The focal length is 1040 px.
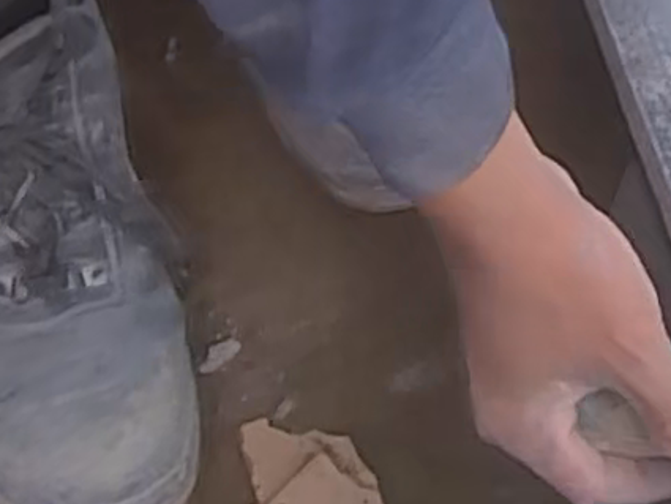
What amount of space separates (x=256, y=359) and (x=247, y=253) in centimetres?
5.6

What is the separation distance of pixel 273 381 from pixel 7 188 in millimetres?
154

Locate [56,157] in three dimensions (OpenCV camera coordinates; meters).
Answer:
(-0.113, -0.038, 0.426)

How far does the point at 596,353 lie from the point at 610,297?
18 mm

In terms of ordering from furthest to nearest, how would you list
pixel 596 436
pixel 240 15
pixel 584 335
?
1. pixel 596 436
2. pixel 584 335
3. pixel 240 15

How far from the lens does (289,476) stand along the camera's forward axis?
18.30 inches

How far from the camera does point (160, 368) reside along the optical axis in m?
0.437

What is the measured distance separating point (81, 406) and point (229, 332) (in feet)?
0.347

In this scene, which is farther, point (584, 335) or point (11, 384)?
point (11, 384)

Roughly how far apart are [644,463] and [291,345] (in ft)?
0.624

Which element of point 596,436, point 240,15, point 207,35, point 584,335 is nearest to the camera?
point 240,15

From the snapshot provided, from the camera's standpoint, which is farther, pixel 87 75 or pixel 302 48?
pixel 87 75

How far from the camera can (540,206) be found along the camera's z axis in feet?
1.084

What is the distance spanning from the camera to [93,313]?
17.47 inches

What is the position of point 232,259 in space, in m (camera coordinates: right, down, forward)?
(-0.052, 0.004, 0.527)

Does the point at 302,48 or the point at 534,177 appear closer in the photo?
the point at 302,48

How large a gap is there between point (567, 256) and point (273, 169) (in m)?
0.241

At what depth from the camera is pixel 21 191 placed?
42.8 centimetres

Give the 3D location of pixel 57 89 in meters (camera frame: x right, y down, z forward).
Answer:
(-0.111, -0.065, 0.421)

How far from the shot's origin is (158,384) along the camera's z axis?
1.414 ft

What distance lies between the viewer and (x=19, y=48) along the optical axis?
0.379m

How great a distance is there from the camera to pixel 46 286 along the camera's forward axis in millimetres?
439

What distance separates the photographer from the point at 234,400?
1.628 feet
